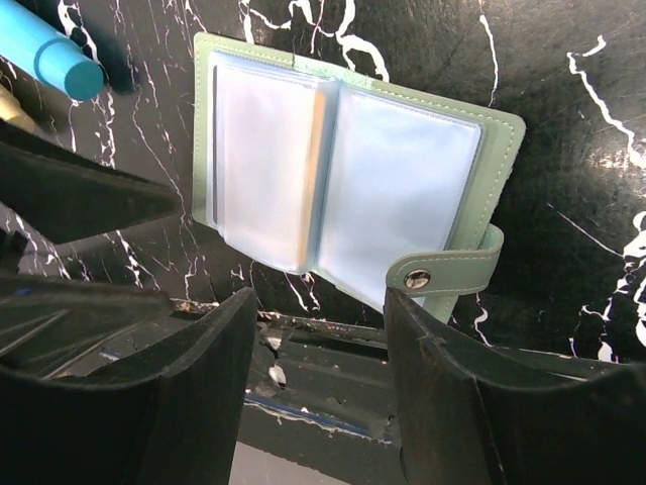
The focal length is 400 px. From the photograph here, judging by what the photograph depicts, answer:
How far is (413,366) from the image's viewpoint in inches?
4.09

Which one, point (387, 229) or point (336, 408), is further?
point (336, 408)

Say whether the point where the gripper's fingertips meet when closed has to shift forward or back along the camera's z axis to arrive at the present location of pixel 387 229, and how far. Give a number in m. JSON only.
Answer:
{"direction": "forward", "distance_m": 0.025}

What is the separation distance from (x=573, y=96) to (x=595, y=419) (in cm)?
12.9

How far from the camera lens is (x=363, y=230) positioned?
7.14 inches

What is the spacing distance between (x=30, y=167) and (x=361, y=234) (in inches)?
5.87

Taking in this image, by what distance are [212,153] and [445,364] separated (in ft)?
0.562

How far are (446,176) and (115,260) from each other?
27.7 cm

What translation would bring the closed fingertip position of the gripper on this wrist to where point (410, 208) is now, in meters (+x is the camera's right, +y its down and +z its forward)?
(0.038, -0.035, 0.016)

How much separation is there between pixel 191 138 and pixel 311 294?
0.113m

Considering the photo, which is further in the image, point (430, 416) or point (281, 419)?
point (281, 419)

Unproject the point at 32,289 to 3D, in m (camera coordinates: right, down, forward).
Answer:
(-0.101, 0.015, 0.135)

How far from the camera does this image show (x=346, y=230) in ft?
0.614

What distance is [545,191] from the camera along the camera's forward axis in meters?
0.149

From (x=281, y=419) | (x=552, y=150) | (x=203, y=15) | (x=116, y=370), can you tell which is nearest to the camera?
(x=116, y=370)

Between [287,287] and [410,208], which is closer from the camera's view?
[410,208]

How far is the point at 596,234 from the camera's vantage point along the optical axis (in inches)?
5.75

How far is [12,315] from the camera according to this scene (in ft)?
0.461

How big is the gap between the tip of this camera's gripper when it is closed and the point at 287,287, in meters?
0.090

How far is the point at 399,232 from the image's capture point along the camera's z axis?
17.2cm

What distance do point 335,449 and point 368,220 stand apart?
184mm

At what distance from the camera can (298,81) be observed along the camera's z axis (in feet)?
0.535

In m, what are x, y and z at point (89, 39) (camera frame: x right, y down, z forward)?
(-0.140, -0.124, 0.234)

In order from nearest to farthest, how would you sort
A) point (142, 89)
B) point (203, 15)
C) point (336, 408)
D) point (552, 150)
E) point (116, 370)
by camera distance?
point (116, 370) → point (552, 150) → point (203, 15) → point (142, 89) → point (336, 408)

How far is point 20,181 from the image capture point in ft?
0.576

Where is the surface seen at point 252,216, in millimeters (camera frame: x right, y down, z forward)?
(-37, -15, 206)

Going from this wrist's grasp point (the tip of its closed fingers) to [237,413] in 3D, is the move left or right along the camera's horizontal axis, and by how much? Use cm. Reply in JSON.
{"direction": "left", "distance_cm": 2.5}
